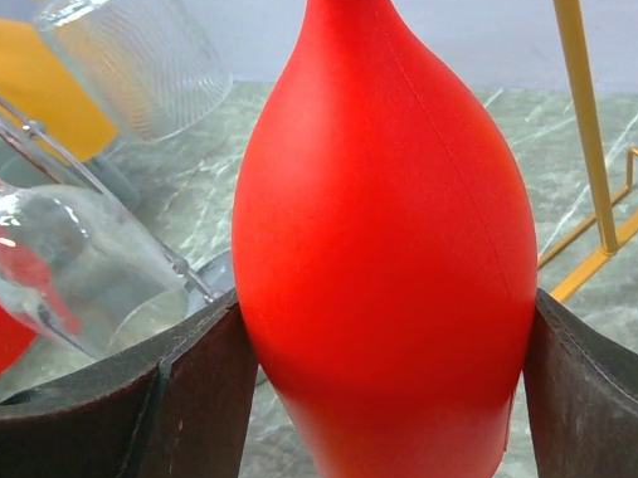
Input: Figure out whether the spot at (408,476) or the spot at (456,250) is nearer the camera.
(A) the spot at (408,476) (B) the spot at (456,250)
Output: B
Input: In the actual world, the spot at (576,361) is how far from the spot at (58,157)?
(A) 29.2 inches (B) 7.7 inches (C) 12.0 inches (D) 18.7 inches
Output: C
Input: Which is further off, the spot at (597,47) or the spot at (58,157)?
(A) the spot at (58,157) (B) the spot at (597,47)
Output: B
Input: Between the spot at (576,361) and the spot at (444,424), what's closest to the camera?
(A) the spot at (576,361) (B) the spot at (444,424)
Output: A
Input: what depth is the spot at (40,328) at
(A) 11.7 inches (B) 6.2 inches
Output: A
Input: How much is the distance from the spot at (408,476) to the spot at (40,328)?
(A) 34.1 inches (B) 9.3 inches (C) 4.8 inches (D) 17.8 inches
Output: B
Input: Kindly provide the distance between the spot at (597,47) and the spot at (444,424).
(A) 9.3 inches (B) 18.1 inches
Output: B
